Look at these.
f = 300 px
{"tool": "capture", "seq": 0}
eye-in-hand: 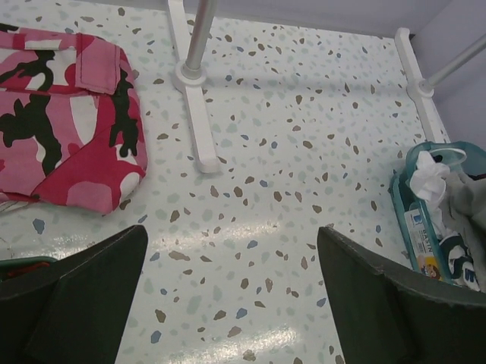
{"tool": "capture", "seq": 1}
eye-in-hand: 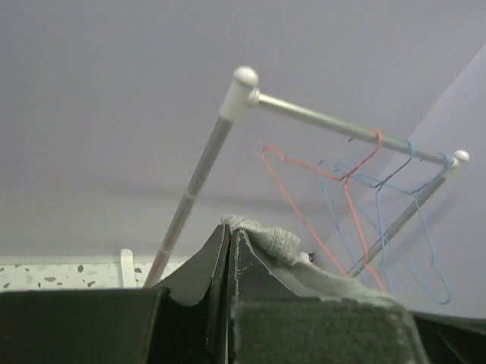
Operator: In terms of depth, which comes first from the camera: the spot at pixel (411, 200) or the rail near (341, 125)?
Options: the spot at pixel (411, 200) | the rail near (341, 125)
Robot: the rail near (341, 125)
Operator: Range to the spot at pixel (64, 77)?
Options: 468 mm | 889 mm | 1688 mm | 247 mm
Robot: 468 mm
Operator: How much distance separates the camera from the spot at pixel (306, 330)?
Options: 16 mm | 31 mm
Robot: 31 mm
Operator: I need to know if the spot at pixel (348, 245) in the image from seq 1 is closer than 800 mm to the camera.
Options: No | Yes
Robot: No
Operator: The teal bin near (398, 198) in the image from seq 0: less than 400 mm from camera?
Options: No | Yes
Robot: No
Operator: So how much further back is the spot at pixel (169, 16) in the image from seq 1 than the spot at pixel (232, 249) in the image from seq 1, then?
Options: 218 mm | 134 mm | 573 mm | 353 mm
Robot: 353 mm
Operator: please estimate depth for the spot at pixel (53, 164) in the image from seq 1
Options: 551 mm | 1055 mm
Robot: 551 mm
